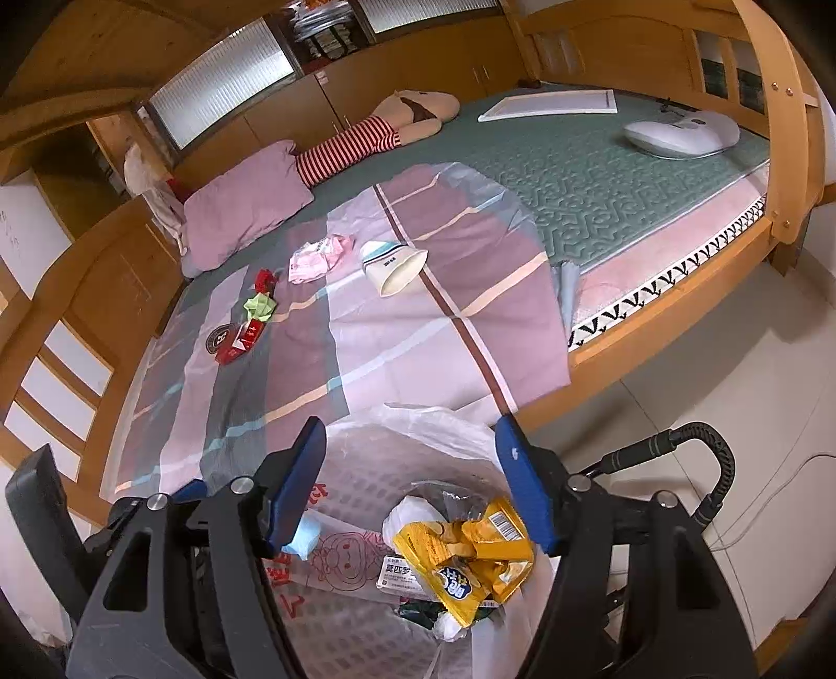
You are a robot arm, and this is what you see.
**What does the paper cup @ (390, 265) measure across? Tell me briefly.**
Roughly 0.081 m.

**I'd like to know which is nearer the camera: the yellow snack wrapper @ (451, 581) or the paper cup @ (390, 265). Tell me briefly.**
The yellow snack wrapper is closest.

